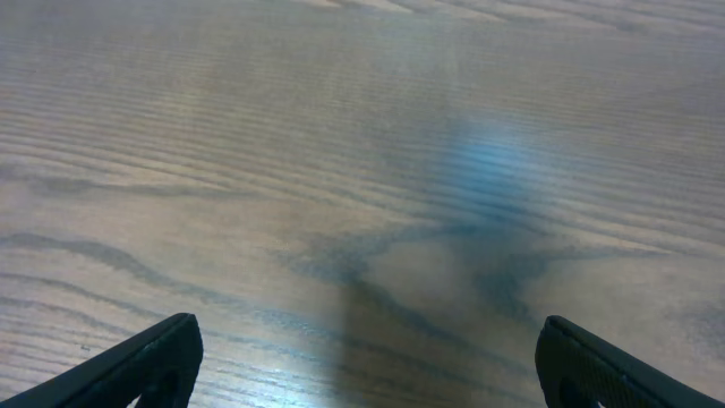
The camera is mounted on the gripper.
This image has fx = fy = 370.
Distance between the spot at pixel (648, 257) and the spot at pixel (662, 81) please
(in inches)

5.5

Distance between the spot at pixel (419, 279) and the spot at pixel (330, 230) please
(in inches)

2.4

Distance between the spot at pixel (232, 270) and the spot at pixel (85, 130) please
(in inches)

6.4

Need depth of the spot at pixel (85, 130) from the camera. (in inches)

10.4

